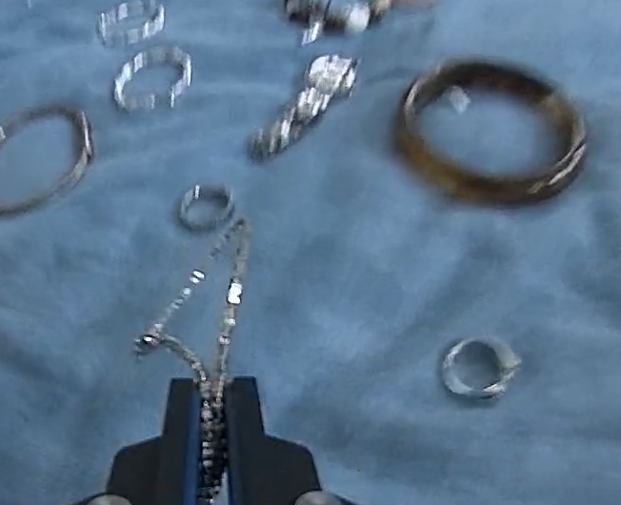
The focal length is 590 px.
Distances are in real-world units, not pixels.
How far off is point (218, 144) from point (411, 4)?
132 millimetres

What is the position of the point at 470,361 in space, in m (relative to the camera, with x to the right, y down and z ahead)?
(0.047, 0.031, 0.164)

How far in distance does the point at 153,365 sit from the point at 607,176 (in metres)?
0.174

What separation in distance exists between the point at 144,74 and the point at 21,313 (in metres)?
0.139

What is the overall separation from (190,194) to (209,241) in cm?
2.6

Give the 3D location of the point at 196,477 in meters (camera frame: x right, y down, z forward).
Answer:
(-0.018, 0.038, 0.091)

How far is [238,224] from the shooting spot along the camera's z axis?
0.209m

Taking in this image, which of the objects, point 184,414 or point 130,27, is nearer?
point 184,414

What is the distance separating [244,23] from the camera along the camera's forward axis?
11.40 inches

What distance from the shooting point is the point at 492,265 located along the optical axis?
18.2cm

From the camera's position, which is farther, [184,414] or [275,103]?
[275,103]

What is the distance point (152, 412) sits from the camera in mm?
169

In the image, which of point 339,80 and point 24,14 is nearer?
point 339,80

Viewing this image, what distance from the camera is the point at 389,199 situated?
204 mm

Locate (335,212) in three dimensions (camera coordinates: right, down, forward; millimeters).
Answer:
(9, -14, 205)

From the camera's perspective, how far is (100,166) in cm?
24.1

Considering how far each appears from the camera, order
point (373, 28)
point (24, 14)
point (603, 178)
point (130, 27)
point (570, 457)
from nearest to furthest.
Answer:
point (570, 457), point (603, 178), point (373, 28), point (130, 27), point (24, 14)

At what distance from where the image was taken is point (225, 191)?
0.727 feet

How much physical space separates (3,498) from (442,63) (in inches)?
9.62

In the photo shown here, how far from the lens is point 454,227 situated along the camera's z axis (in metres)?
0.193

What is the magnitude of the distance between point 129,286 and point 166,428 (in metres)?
0.111

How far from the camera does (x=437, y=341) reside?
17.0 centimetres

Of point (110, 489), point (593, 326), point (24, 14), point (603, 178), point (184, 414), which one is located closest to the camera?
point (110, 489)
